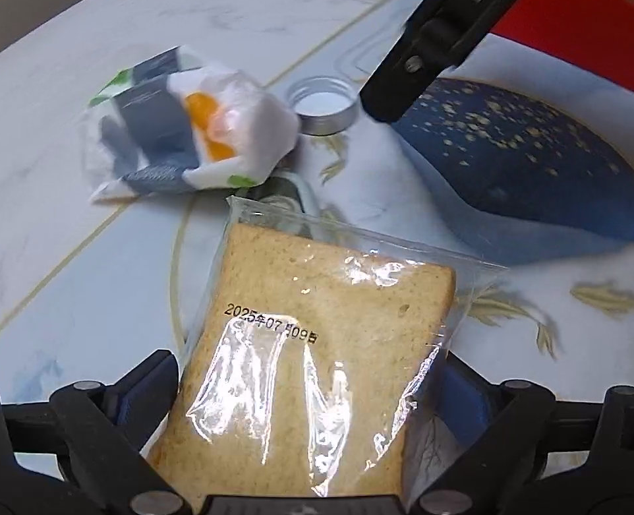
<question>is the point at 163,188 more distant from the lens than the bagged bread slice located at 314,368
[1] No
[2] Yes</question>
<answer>2</answer>
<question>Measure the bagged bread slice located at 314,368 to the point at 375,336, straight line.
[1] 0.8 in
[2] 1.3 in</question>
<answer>1</answer>
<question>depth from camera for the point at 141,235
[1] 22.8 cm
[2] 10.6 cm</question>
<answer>1</answer>
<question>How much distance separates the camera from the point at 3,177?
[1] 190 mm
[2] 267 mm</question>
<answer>2</answer>
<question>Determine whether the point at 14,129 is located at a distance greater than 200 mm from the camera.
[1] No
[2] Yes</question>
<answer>2</answer>
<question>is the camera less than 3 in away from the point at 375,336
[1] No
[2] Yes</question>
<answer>1</answer>
